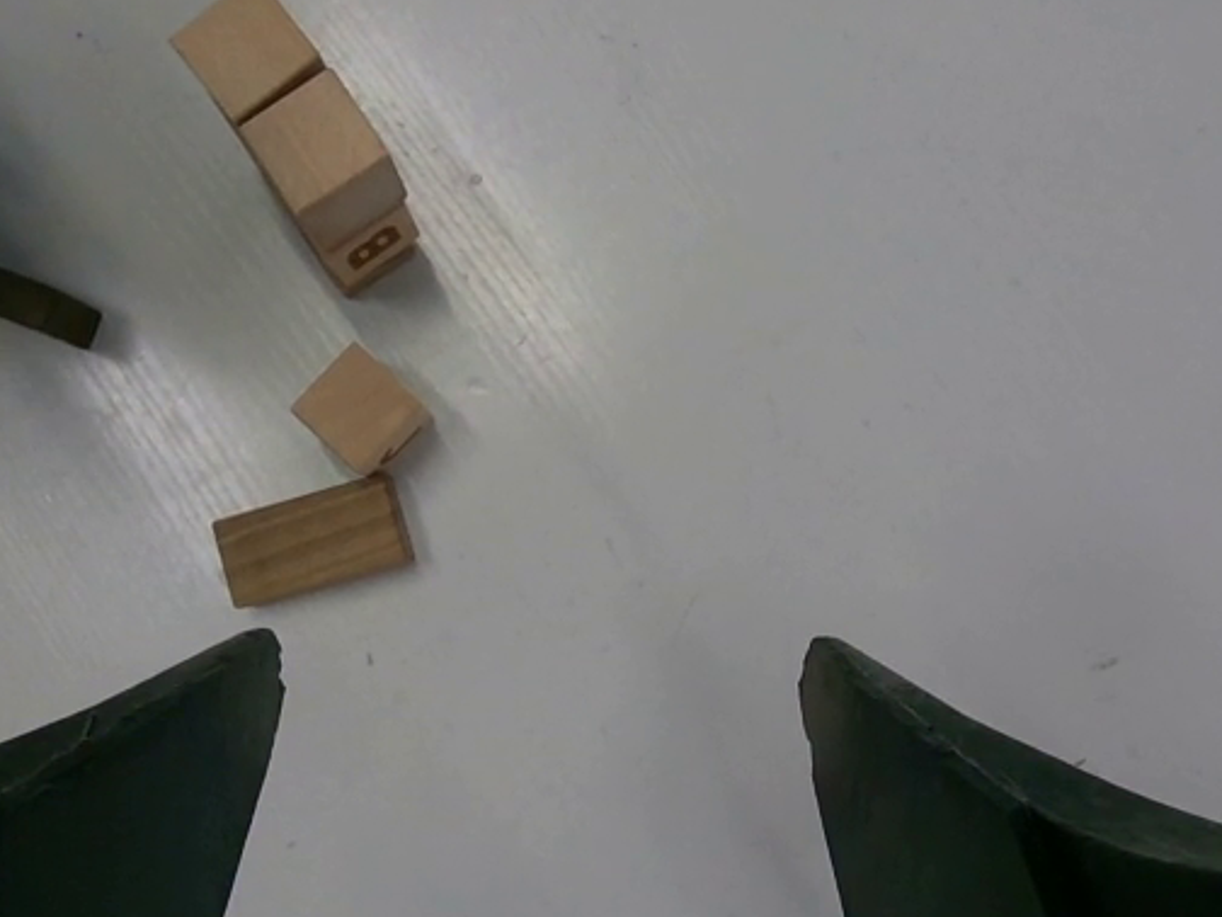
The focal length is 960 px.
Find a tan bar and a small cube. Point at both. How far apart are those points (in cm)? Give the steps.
Tan bar: pixel (313, 539), depth ≈ 31.2 cm
Small cube: pixel (360, 408), depth ≈ 29.7 cm
Difference across the image ≈ 4.5 cm
Depth difference = 31.2 - 29.7 = 1.5 cm
Total distance = sqrt(difference across the image^2 + depth difference^2) = sqrt(4.5^2 + 1.5^2) = 4.7 cm
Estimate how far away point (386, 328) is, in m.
0.326
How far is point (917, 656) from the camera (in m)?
0.324
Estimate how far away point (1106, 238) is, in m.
0.326
